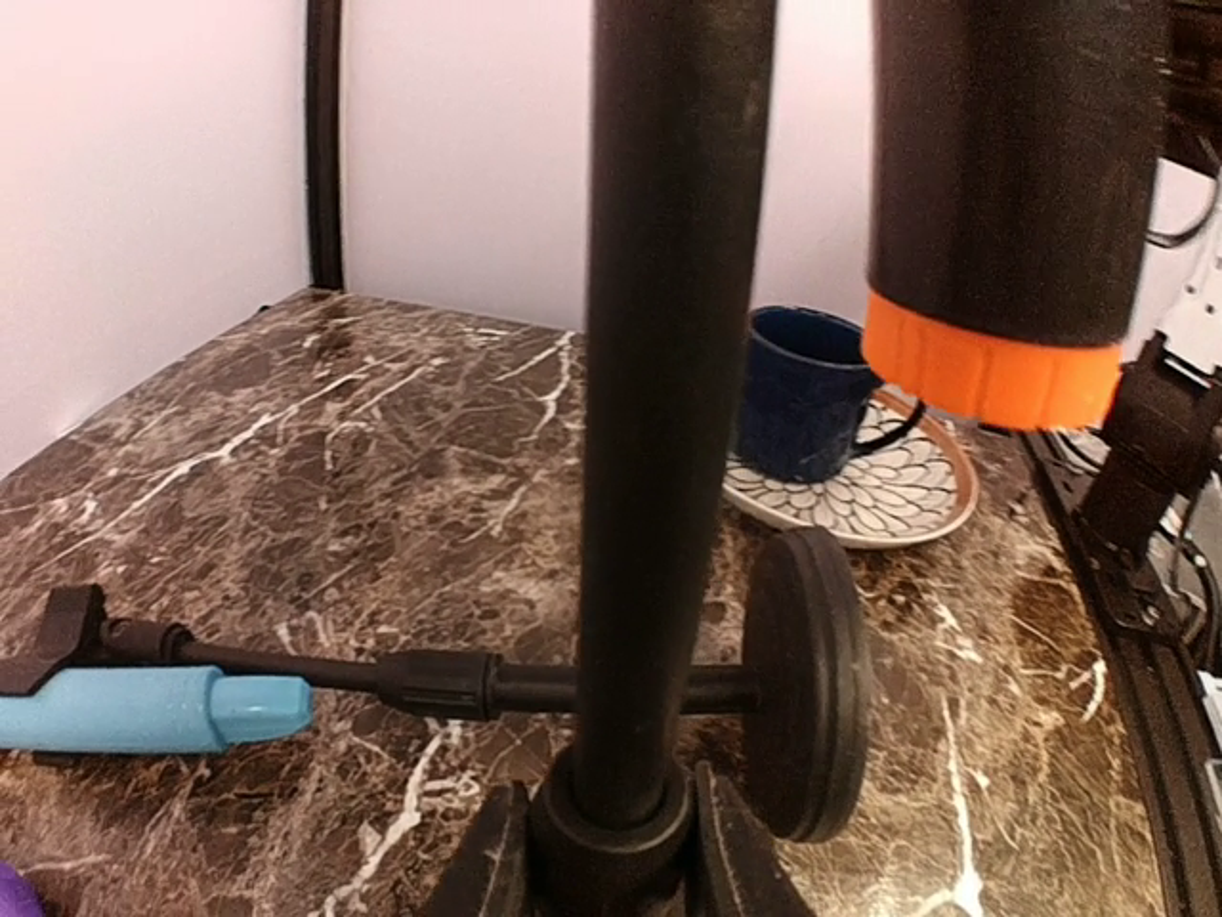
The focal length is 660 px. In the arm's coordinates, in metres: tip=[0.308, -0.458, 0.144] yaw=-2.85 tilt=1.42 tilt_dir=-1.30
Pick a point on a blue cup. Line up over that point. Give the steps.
Blue cup: at (812, 383)
Where the gripper would land: below the picture
Error right in the picture ≈ 0.123 m
Error up in the picture ≈ 0.268 m
Picture right, in the arm's axes = (cos(yaw), sin(yaw)) = (cos(-2.85), sin(-2.85)) = (-0.958, -0.287)
Picture up, in the arm's axes = (-sin(yaw), cos(yaw)) = (0.287, -0.958)
Move = error right * picture right + error up * picture up = 0.123 * (-0.958, -0.287) + 0.268 * (0.287, -0.958) = (-0.041, -0.292) m
Target = tip + move = (0.308, -0.458) + (-0.041, -0.292) = (0.267, -0.750) m
Distance to move = sqrt((-0.041)^2 + (-0.292)^2) = 0.295 m
Lined up before moving (within 0.02 m)? 0.295 >= 0.02, so no
